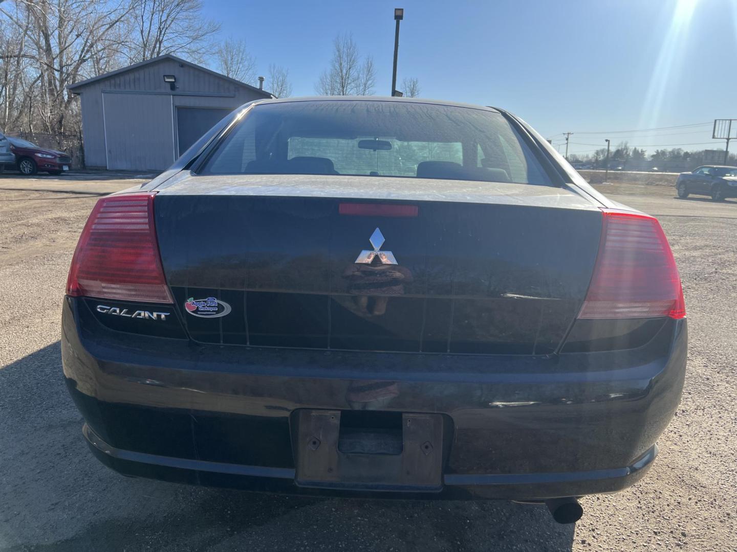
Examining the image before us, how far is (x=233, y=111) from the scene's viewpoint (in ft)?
8.33

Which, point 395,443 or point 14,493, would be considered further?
point 14,493

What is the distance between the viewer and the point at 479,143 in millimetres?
2299

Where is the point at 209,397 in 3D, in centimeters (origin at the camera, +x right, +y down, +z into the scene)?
(-44, 34, 140)

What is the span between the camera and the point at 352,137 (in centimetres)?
225

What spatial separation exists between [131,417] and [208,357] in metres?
0.29

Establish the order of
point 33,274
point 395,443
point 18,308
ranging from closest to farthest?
point 395,443, point 18,308, point 33,274

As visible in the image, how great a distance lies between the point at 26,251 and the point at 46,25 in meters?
22.7

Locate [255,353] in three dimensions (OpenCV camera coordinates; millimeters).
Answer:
(-319, 221, 1437)

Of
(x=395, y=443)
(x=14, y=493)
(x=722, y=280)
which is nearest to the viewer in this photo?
(x=395, y=443)

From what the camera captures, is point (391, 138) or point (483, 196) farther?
point (391, 138)

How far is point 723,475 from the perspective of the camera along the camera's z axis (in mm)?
2293

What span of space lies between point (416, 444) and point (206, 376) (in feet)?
1.98

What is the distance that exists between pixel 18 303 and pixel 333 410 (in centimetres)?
403

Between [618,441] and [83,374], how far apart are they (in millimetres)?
1570

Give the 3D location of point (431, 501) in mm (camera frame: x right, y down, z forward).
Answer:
(178, 641, 1443)

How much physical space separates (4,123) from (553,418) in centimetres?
4148

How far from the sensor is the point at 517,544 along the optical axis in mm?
1816

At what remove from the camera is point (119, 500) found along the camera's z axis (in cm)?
199

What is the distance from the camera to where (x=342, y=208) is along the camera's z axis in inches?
56.4

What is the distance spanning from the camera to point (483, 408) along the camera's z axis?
137cm

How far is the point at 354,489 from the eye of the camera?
1.41 m

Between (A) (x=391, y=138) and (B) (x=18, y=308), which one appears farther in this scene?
(B) (x=18, y=308)
